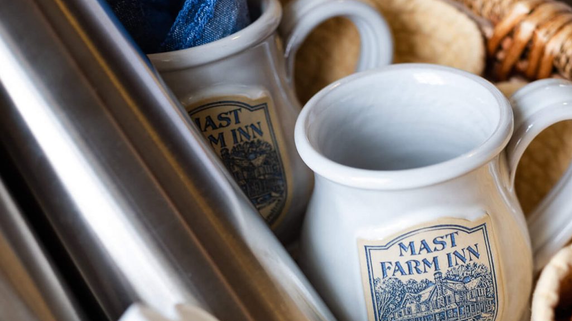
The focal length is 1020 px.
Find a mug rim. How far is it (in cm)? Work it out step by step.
Location: (415, 173)
Edge pixels: (299, 151), (512, 129)
Size in the image = sqrt((512 - 299)**2 + (151 - 129)**2) = 214 px
Real size ~ 7.6 cm
Distance = focal length * real size / size in the image = 1020 * 7.6 / 214 = 36.2 cm
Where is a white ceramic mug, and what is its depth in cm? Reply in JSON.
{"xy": [438, 210], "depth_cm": 36.7}
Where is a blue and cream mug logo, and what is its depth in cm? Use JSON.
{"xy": [432, 291], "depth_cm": 37.7}
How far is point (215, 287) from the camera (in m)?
0.361
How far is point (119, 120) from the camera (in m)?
0.353
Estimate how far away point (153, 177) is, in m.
0.357
